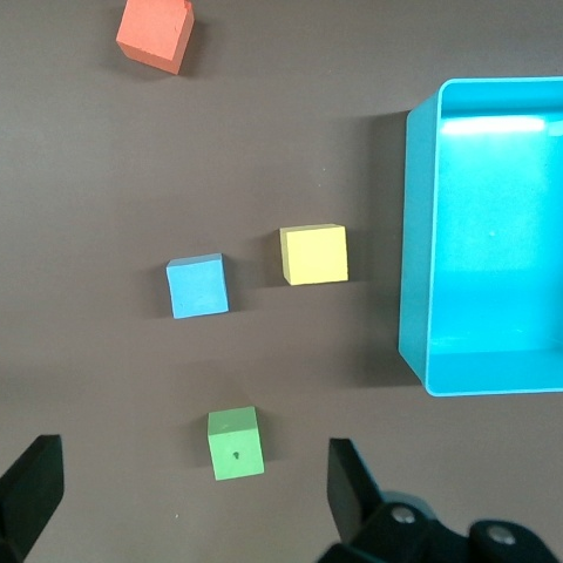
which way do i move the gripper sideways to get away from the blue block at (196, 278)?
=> right
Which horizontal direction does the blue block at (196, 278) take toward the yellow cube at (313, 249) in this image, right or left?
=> right
